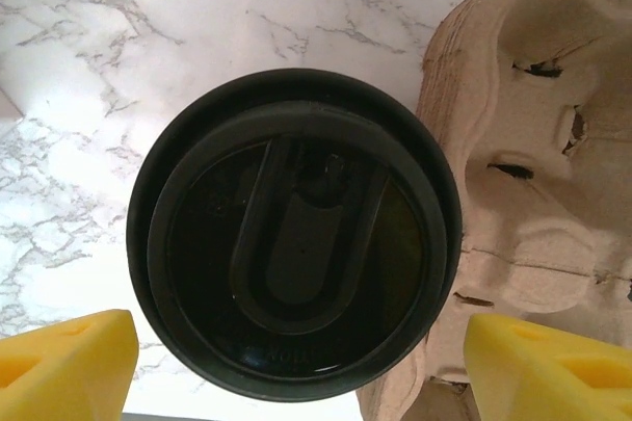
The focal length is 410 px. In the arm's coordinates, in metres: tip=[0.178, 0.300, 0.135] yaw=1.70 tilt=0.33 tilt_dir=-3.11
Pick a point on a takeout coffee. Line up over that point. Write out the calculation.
Takeout coffee: pixel (297, 260)
Spot straight below the gripper: (300, 319)
Error right in the picture ≈ 0.000 m
Error up in the picture ≈ 0.014 m
Picture right, in the arm's axes = (cos(yaw), sin(yaw)) = (cos(1.70), sin(1.70)) = (-0.129, 0.992)
Picture up, in the arm's axes = (-sin(yaw), cos(yaw)) = (-0.992, -0.129)
Move = error right × picture right + error up × picture up = 0.000 × (-0.129, 0.992) + 0.014 × (-0.992, -0.129) = (-0.014, -0.002) m
New position = tip + move = (0.178, 0.300) + (-0.014, -0.002) = (0.164, 0.298) m
Distance to move = √((-0.014)² + (-0.002)²) = 0.014 m
Lined up to begin with (within 0.02 m)? 0.014 < 0.02, so yes
